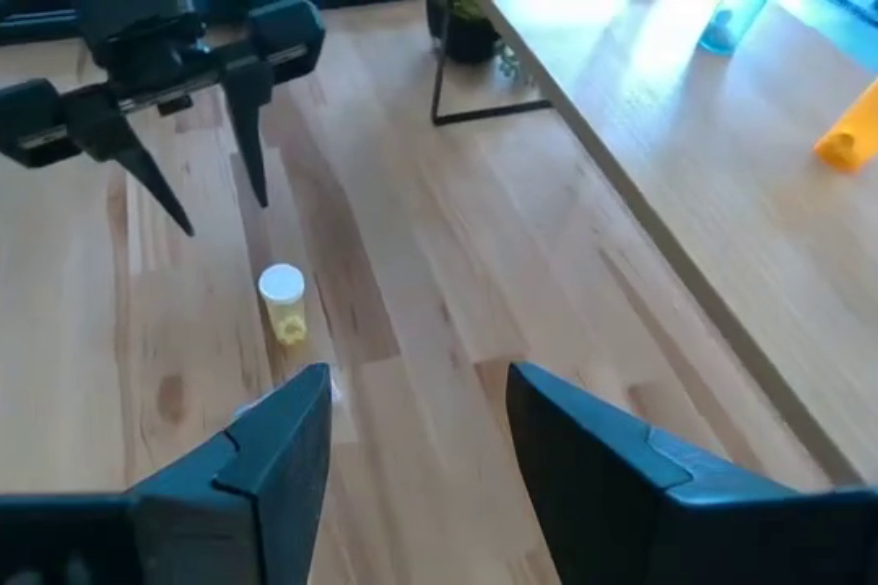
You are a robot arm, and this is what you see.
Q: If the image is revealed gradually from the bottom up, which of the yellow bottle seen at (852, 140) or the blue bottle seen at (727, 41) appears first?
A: The yellow bottle
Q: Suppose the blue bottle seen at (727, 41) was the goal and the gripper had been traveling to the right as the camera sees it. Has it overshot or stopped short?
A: Stopped short
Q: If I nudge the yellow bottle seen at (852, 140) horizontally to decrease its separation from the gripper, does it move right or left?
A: Left
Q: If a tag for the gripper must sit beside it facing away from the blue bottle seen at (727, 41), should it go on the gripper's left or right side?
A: Left
